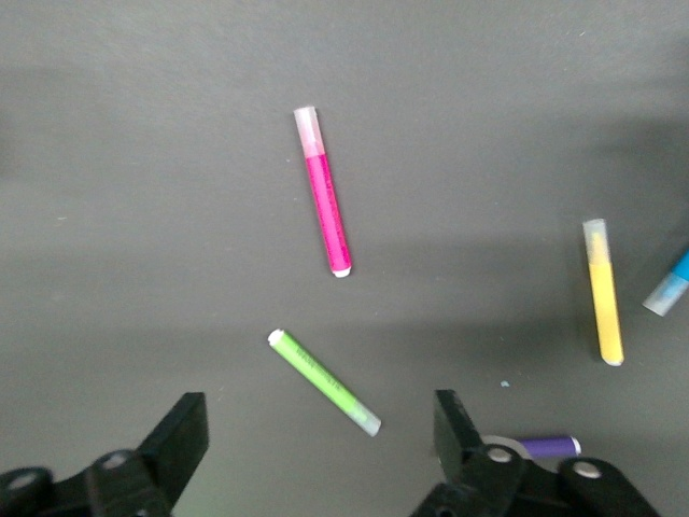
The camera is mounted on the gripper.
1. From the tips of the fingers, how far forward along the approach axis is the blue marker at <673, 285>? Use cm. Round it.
19
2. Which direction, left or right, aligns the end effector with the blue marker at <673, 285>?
right
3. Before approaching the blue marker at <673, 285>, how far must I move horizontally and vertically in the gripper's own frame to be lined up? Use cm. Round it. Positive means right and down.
[29, -3]
